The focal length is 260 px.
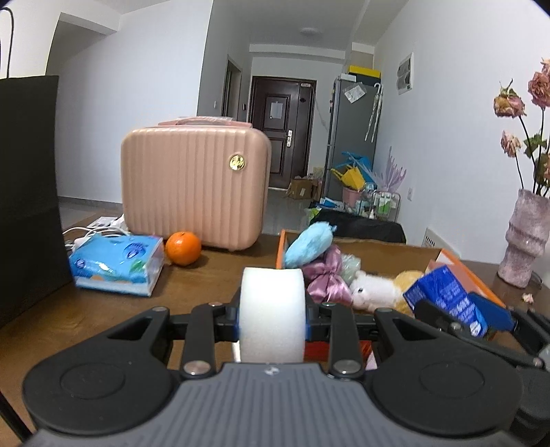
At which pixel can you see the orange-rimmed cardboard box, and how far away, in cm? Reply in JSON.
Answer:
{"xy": [282, 247], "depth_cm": 37.3}

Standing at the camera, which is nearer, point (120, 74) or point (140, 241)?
point (140, 241)

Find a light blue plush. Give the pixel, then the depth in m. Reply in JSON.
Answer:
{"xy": [309, 244], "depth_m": 0.347}

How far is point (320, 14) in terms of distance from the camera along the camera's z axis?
2.35m

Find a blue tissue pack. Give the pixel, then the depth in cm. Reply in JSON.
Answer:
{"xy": [117, 266], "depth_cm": 31.4}

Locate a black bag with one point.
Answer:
[28,193]

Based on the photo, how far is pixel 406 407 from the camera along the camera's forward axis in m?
0.04

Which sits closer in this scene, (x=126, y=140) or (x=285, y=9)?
(x=126, y=140)

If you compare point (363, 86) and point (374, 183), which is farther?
point (363, 86)

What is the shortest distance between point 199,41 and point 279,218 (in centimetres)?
236.1

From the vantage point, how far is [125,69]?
227.8 cm

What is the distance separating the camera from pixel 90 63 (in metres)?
2.24

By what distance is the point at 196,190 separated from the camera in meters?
0.46

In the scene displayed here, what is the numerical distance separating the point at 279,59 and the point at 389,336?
16.368ft

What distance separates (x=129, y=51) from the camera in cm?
219.1

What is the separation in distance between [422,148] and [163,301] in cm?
185.9

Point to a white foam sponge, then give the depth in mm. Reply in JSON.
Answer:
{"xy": [273, 303], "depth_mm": 109}

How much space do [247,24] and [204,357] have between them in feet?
13.79

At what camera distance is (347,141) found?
110.18 inches

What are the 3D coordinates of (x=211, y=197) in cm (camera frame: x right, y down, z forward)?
(-11.3, -5.9, 46.0)

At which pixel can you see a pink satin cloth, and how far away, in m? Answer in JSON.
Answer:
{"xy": [327, 277], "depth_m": 0.343}

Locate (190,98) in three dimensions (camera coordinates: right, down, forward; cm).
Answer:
(-87.0, -138.9, 237.6)

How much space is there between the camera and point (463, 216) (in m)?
1.03
